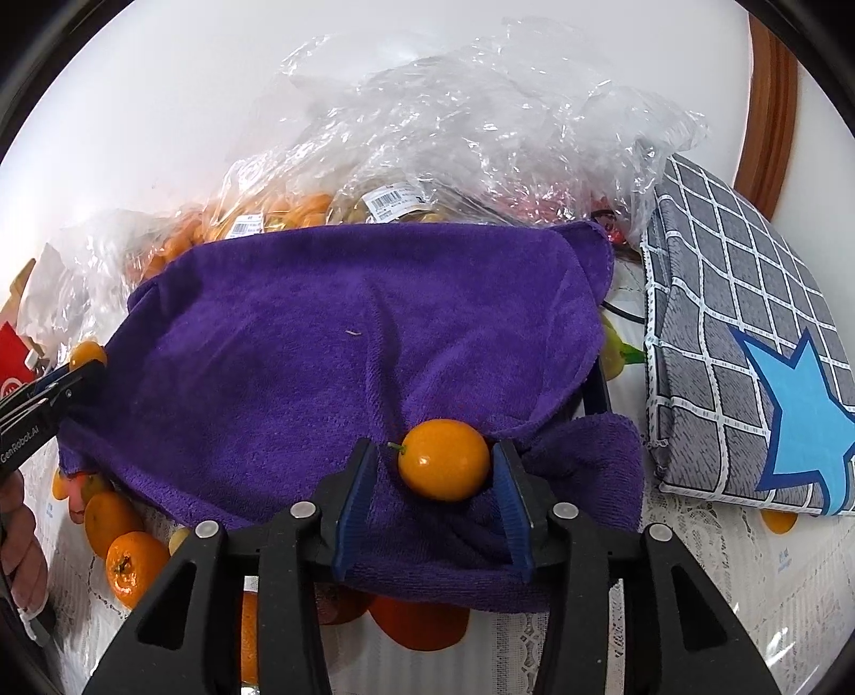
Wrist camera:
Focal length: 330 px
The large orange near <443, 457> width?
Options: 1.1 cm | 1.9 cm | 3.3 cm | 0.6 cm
3.3 cm
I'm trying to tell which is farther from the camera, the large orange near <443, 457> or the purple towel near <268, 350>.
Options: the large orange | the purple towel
the purple towel
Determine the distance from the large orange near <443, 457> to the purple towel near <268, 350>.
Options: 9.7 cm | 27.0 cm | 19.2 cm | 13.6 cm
13.6 cm
